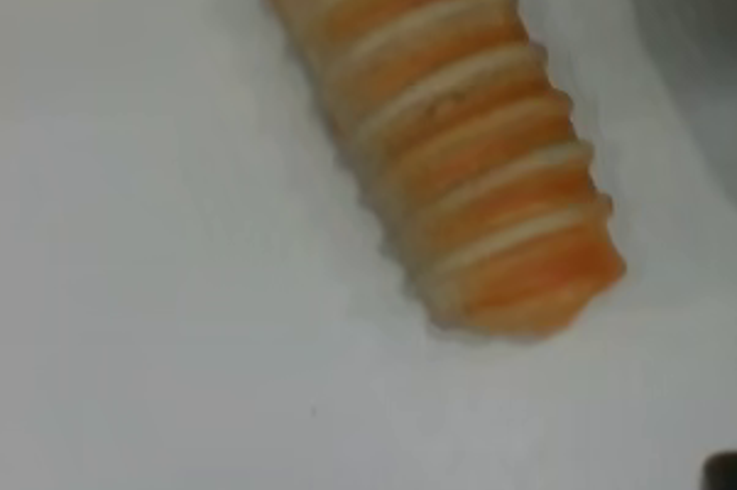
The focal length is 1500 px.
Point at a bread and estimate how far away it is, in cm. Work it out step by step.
Pixel: (441, 123)
Endpoints: (338, 149), (542, 47)
Size in pixels = sqrt((542 - 338)**2 + (149 - 47)**2) = 228 px
Physical size ~ 6.6 cm
Depth = focal length * physical size / size in pixels = 1500 * 6.6 / 228 = 43.4 cm
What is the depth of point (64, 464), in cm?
41.7
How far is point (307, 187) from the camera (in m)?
0.442
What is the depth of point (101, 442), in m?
0.419
